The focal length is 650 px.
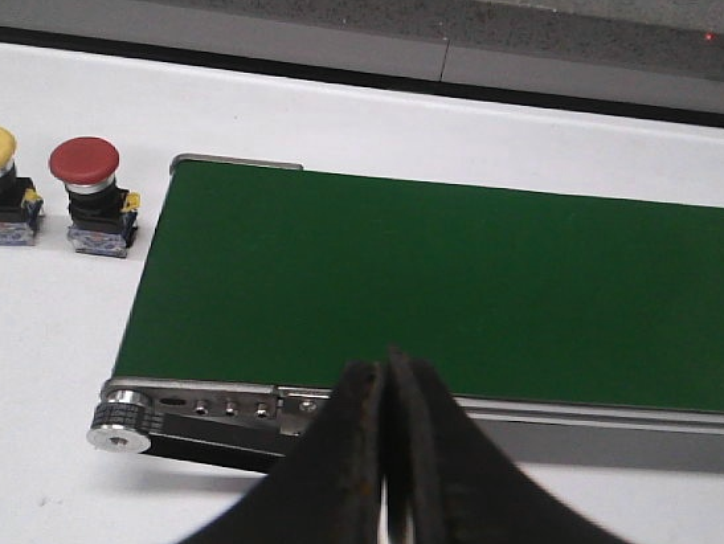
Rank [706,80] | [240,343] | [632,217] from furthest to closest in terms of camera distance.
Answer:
[706,80], [632,217], [240,343]

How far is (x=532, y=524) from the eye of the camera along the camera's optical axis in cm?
6.7

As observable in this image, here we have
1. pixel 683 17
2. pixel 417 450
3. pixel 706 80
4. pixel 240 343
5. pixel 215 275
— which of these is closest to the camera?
pixel 417 450

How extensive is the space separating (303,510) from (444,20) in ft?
1.68

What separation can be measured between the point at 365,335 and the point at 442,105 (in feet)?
1.00

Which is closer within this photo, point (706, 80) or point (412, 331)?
point (412, 331)

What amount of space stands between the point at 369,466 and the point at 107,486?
1.001 ft

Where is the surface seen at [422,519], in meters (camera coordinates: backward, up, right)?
(-0.078, -0.029, 0.007)

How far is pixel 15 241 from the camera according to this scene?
42.8 centimetres

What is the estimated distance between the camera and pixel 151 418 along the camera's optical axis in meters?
0.30

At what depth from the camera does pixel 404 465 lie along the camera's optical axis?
102 millimetres

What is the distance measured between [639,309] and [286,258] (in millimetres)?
201

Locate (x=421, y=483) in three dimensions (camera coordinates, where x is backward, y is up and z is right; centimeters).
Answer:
(-8.2, -2.7, 0.8)

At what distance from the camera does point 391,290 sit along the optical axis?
356 millimetres

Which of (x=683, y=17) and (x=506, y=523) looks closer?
(x=506, y=523)

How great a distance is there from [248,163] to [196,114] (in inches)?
6.09

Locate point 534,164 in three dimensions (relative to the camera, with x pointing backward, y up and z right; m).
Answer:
(-0.535, 0.089, 0.143)

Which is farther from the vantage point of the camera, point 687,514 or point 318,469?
point 687,514

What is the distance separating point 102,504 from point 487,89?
446 mm

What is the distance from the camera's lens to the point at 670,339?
1.159 ft

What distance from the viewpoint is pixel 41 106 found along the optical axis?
51.7 cm

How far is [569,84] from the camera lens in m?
0.57

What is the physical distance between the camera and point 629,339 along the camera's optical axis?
35.1 centimetres
